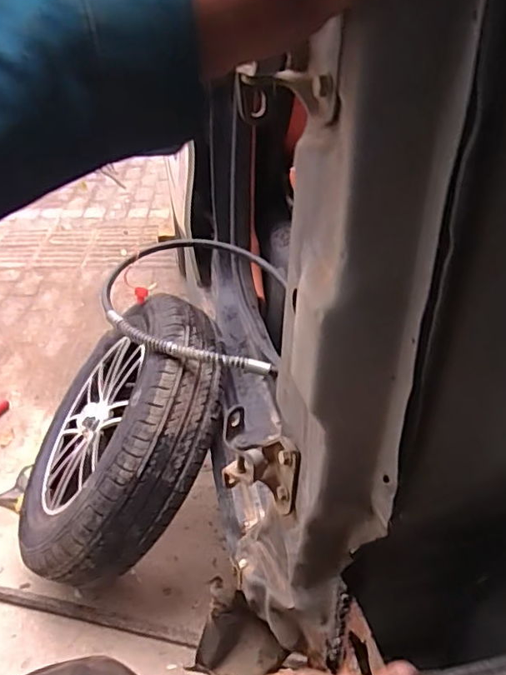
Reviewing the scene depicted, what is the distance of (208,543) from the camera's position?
1.09 metres

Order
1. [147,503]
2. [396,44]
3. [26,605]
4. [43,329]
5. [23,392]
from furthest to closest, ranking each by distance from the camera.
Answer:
1. [43,329]
2. [23,392]
3. [26,605]
4. [147,503]
5. [396,44]

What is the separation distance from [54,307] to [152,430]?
4.158 ft

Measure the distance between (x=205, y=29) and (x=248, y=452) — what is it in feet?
1.20

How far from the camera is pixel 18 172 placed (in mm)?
251

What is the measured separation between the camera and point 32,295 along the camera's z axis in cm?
200.9

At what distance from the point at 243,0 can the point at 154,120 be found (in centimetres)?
6.6

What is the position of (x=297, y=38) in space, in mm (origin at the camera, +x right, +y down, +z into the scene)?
(23, -154, 295)

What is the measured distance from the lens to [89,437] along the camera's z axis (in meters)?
0.99

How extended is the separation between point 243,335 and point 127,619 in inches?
20.74

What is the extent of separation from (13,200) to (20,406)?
1.38 meters

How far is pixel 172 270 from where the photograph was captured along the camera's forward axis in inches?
85.43

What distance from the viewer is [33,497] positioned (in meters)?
1.03

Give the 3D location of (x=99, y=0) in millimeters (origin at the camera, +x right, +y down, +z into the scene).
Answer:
(-64, -140, 238)

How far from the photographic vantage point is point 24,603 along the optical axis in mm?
953

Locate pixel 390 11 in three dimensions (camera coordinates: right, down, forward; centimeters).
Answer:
(6.6, -15.5, 27.3)

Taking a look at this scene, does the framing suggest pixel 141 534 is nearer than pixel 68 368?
Yes

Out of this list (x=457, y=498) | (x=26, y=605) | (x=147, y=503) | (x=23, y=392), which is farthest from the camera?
(x=23, y=392)

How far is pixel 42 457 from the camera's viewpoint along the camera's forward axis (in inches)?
43.76

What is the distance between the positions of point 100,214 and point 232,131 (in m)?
1.66

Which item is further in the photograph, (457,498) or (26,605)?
(26,605)

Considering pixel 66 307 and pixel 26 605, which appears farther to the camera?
pixel 66 307

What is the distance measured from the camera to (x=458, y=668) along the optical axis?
1.056 feet
